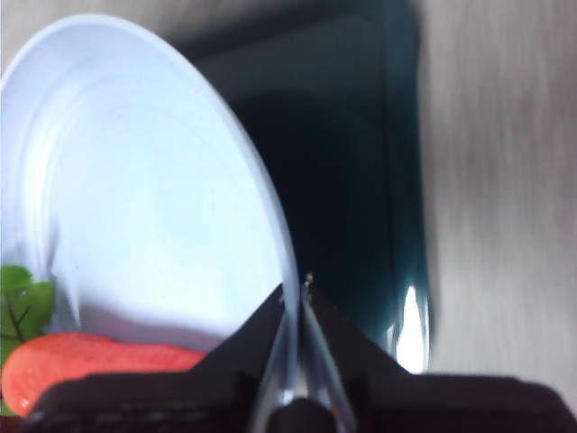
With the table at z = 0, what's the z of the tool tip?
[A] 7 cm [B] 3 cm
A
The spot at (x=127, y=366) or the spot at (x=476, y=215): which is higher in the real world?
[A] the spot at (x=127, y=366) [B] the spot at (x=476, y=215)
A
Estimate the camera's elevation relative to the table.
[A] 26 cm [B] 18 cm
B
